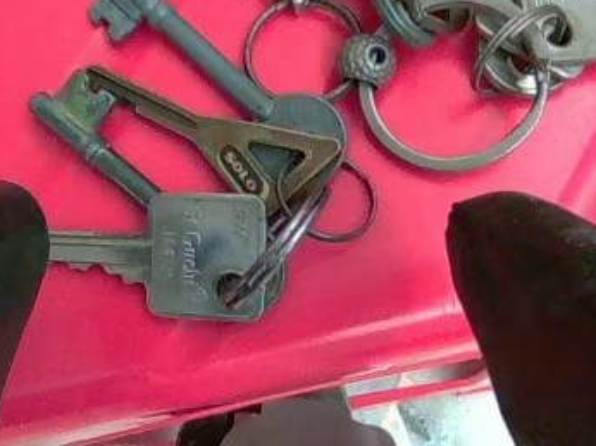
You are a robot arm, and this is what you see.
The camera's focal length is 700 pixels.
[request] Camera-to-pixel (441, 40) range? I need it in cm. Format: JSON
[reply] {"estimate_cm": 13.3}
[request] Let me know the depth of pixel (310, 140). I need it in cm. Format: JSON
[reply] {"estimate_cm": 12.0}
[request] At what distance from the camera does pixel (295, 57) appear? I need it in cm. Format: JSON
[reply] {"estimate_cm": 13.3}
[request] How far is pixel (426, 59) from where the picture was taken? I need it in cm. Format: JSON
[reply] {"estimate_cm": 13.2}
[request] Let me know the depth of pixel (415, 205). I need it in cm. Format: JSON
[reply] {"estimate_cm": 12.7}
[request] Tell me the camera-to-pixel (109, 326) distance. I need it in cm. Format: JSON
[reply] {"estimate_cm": 12.4}
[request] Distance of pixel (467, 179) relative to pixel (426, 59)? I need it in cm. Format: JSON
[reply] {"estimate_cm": 2.4}
